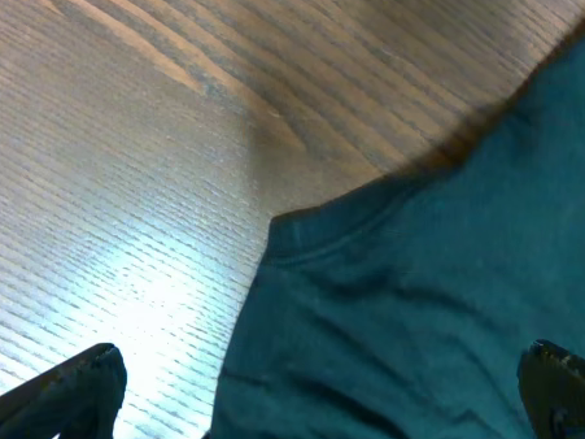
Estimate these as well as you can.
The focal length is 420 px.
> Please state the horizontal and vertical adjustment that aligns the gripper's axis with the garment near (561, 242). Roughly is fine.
It's 14 cm to the right and 5 cm down in the gripper's frame.
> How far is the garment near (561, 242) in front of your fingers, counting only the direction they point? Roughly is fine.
Approximately 15 cm.
